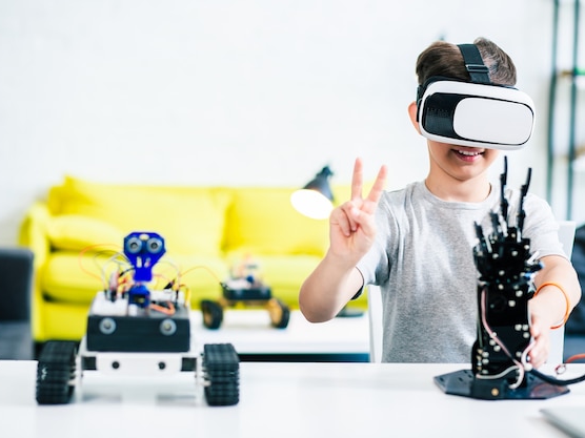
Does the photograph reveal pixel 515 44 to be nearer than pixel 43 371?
No

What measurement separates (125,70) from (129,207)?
749 millimetres

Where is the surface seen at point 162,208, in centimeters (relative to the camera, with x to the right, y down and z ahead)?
(-61, -5, 413)

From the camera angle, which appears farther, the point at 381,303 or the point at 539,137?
the point at 539,137

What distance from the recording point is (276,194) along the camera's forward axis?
4.31 meters

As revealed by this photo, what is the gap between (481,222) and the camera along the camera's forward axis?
1.52 m

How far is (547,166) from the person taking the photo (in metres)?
4.77

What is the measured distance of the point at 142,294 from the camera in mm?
1091

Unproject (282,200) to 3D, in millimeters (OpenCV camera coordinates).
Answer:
(-49, -92, 4274)

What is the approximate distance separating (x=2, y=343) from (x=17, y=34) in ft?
6.64

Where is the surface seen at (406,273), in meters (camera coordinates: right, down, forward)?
(0.20, 0.10, 1.53)

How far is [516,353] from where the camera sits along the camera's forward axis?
1.09 m

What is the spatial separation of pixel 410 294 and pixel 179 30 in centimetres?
320

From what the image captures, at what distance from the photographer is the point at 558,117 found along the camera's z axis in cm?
478

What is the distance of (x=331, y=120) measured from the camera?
4550 mm

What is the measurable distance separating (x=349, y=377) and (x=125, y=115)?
11.4 ft

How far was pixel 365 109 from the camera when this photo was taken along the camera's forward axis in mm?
4568

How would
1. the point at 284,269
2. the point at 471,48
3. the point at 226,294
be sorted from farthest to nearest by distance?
the point at 284,269, the point at 226,294, the point at 471,48

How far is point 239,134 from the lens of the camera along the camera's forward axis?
450 cm

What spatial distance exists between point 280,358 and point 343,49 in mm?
2085

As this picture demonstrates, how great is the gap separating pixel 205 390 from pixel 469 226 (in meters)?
0.68

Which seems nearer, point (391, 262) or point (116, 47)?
point (391, 262)

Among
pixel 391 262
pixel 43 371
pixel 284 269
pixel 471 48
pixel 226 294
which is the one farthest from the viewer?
pixel 284 269
